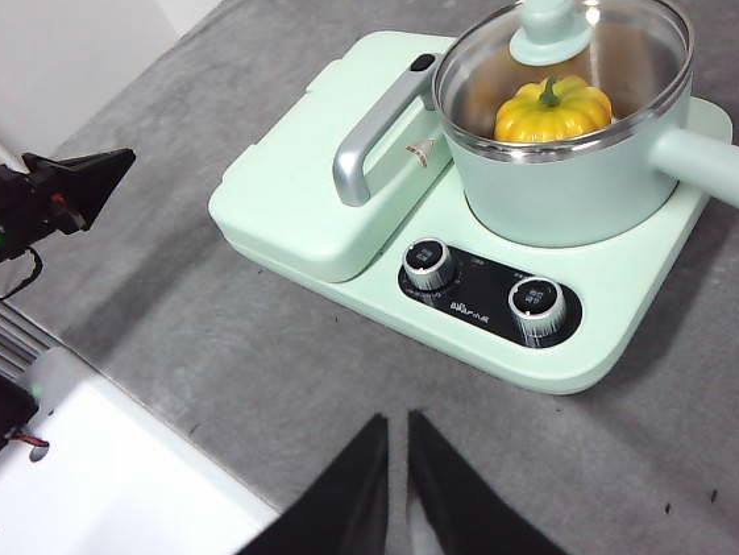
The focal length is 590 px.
pumpkin visible? Yes or no? Answer: yes
How far off is the yellow-brown fruit at (318, 59) from whoever took this picture? No need to be exact. Answer in a sentence. Answer: I'd need a view that shows the yellow-brown fruit, and this one doesn't.
70 cm — is the lid at (563, 49) closer than that to the camera? Yes or no? Answer: yes
